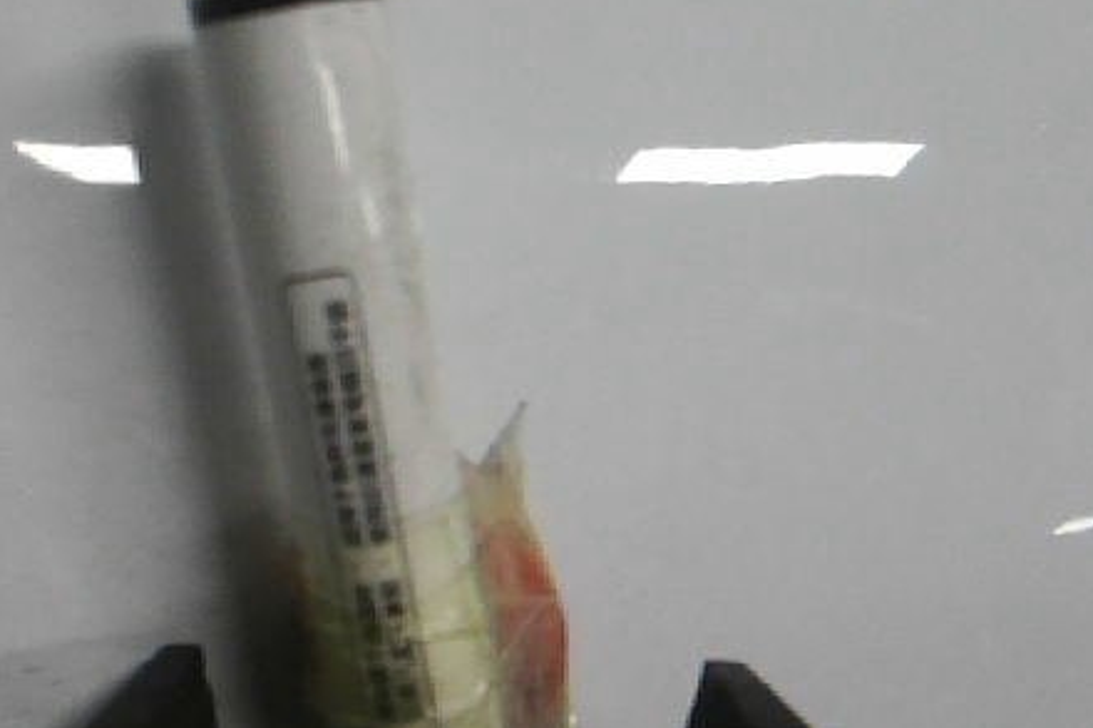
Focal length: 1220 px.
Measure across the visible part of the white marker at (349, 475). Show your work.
Real span ≈ 1.5 cm
Edges: (288, 486), (457, 456)
Apparent span = √((457 − 288)² + (486 − 456)²) = 172 px
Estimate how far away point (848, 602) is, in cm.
16.1
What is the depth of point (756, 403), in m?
0.150
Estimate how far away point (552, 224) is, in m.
0.133
